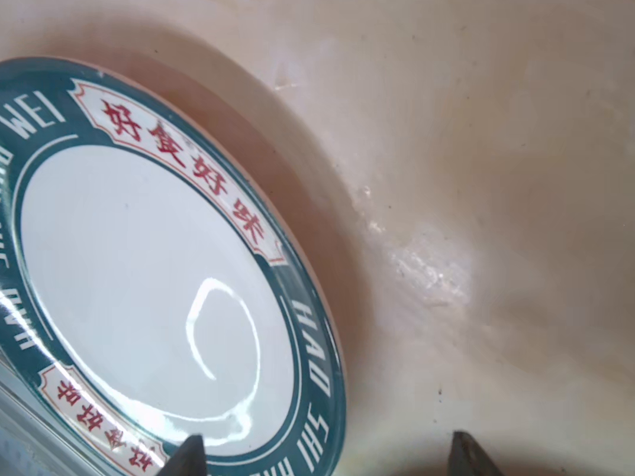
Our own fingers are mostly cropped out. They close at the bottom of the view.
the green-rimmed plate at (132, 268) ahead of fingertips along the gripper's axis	0.067 m.
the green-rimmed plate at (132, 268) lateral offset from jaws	Left: 0.073 m.
